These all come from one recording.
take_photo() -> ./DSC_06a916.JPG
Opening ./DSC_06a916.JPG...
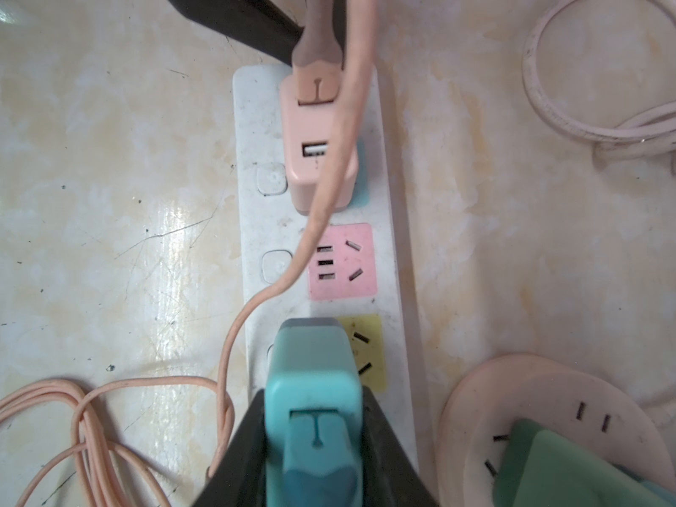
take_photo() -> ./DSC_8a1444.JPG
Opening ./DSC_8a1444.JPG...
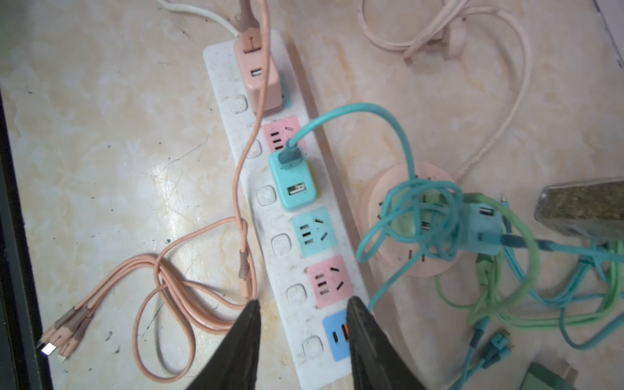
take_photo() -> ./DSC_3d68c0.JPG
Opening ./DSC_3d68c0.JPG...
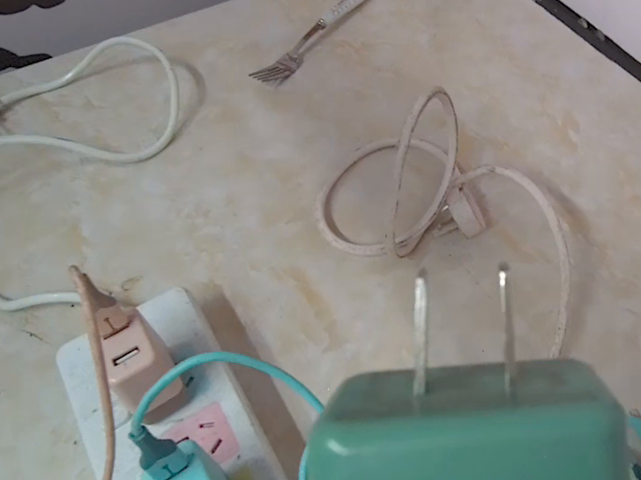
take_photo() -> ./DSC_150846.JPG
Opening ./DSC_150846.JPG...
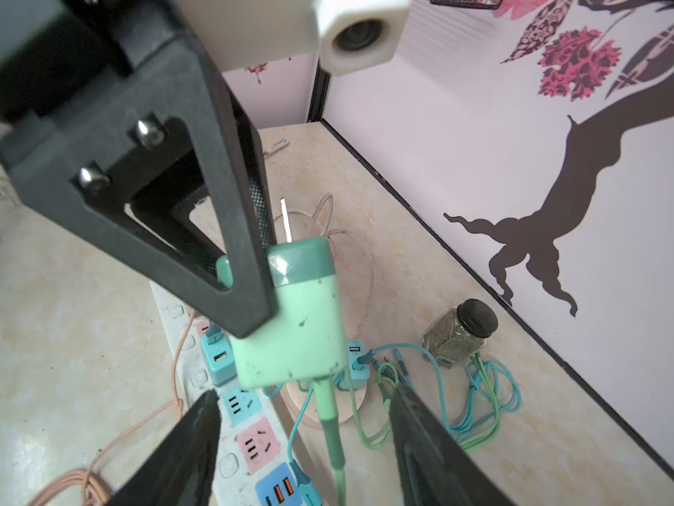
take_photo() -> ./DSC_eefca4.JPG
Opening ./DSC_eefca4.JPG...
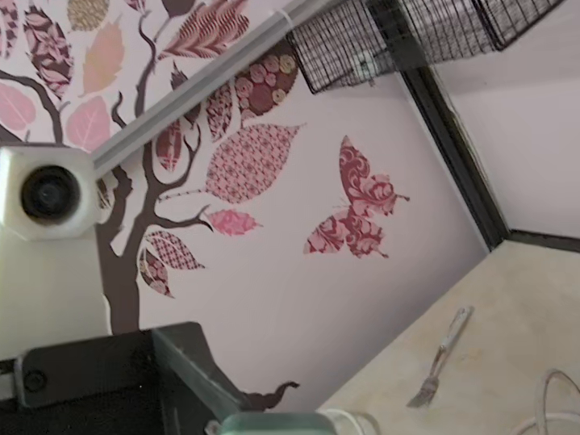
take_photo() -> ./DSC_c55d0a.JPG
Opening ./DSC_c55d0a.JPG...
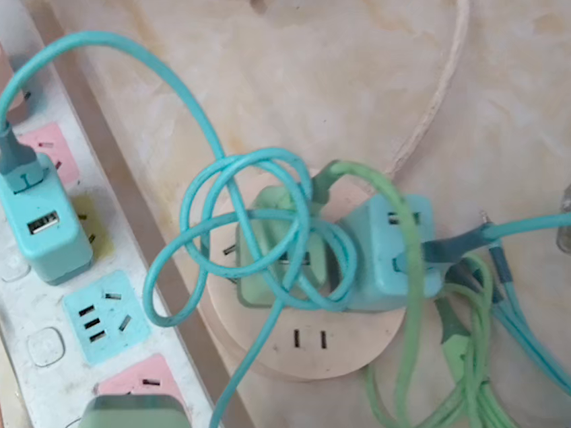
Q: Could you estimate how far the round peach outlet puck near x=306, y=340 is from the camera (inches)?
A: Maybe 8.8 inches.
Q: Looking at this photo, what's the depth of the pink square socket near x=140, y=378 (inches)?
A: It's roughly 7.6 inches from the lens.
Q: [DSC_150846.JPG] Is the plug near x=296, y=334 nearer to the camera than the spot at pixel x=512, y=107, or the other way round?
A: The nearer one is the plug near x=296, y=334.
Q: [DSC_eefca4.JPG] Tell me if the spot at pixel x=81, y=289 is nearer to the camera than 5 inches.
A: No.
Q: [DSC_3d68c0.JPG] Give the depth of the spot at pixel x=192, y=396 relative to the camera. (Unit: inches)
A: That's 14.4 inches.
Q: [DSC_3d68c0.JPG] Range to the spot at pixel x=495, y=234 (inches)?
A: Approximately 16.9 inches.
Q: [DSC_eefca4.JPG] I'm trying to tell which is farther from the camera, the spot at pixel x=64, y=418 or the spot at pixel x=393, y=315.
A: That would be the spot at pixel x=393, y=315.
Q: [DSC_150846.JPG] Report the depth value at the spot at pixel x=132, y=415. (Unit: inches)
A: Its depth is about 11.3 inches.
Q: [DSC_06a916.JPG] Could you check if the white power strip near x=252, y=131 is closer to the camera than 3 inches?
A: No.
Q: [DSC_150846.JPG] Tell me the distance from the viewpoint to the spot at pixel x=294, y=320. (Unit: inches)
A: The depth is 3.7 inches.
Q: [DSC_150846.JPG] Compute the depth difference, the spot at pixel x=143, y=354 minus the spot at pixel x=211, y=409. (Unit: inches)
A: Estimated 9.5 inches.
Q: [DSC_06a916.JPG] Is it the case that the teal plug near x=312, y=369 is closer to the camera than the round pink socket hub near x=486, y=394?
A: Yes.
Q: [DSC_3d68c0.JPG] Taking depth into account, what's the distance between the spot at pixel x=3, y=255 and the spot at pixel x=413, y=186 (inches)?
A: They're about 11.6 inches apart.
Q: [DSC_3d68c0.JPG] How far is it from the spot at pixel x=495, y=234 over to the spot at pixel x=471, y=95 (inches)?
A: Just about 6.1 inches.
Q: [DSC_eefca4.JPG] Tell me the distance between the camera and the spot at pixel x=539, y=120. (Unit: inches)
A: Somewhere near 28.3 inches.
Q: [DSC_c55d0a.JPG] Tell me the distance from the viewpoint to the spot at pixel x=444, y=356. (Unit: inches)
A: The camera is 10.9 inches from the spot at pixel x=444, y=356.
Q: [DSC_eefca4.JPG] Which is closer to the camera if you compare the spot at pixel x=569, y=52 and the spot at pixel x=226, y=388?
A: The spot at pixel x=226, y=388, by the look of it.
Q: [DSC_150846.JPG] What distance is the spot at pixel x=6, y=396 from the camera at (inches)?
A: About 10.3 inches from the camera.
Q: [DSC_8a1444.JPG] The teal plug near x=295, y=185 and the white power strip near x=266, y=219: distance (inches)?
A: Looks like 2.1 inches.
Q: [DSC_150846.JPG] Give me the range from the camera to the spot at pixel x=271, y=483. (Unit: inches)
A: 10.6 inches, roughly.
